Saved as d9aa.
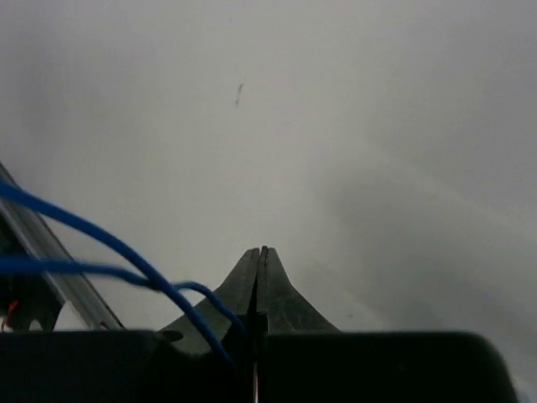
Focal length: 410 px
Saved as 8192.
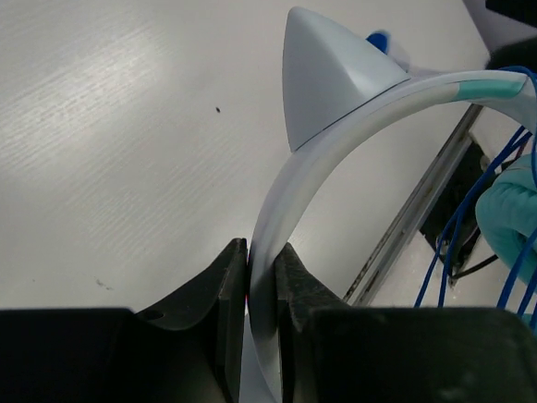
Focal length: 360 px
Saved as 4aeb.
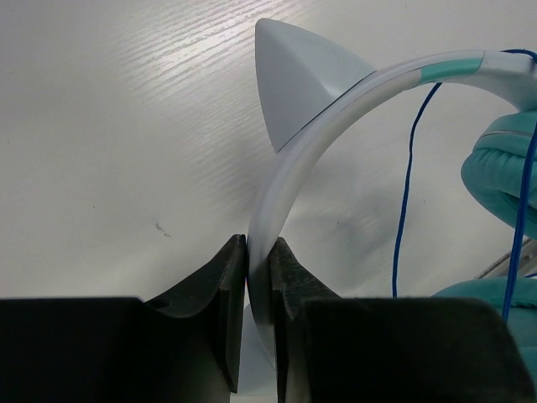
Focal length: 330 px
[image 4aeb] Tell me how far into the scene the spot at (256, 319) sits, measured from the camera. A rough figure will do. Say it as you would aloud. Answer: Thirteen centimetres
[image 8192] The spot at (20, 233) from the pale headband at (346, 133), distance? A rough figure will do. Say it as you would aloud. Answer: Twenty-four centimetres
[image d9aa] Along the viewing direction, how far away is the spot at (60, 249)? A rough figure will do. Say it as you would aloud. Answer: Thirty-six centimetres
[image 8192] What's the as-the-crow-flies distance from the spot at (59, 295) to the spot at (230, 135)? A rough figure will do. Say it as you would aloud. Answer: Nineteen centimetres
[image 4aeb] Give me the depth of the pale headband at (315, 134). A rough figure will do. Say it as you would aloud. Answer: Twelve centimetres
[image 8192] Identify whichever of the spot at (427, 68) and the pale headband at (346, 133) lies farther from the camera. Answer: The spot at (427, 68)
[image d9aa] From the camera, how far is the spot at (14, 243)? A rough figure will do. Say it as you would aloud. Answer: Forty-two centimetres
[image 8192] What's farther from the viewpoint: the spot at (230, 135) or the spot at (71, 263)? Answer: The spot at (230, 135)
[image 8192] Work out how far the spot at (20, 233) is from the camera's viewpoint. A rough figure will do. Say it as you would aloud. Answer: Twenty-five centimetres
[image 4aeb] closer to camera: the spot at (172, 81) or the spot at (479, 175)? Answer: The spot at (479, 175)
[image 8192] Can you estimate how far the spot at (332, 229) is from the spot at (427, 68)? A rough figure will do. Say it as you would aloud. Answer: Twenty-nine centimetres
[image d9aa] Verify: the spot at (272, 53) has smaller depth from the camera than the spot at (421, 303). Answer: Nope
